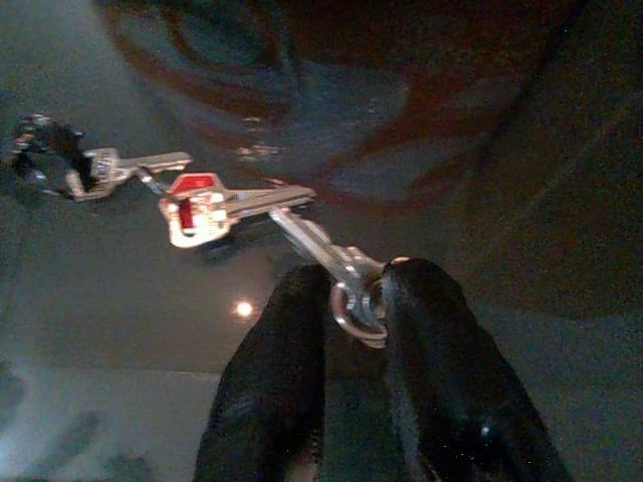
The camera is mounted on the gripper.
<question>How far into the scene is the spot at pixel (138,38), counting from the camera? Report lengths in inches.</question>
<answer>7.0 inches.</answer>
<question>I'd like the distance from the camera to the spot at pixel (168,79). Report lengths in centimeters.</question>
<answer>16.9 centimeters.</answer>
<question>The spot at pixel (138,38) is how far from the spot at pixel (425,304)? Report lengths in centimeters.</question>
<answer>17.6 centimeters.</answer>
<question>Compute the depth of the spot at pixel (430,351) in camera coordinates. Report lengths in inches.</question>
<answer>2.6 inches.</answer>
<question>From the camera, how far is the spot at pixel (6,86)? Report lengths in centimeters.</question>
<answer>18.5 centimeters.</answer>
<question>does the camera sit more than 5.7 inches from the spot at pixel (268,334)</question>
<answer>No.</answer>
